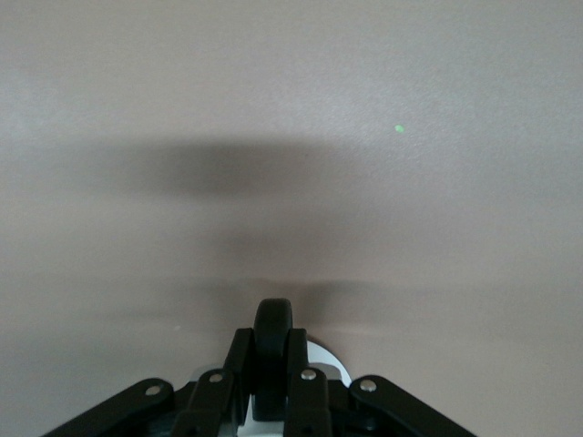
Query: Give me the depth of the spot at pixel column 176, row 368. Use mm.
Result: The spot at pixel column 176, row 368 sits about 226 mm away.
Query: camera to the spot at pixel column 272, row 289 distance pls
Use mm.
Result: 213 mm from the camera.
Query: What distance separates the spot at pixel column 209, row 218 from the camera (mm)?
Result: 205 mm from the camera.
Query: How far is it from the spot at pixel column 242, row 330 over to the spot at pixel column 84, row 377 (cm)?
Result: About 14.9 cm.
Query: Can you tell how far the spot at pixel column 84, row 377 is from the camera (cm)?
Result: The spot at pixel column 84, row 377 sits about 23.0 cm away.
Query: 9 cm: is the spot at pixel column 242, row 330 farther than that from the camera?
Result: yes
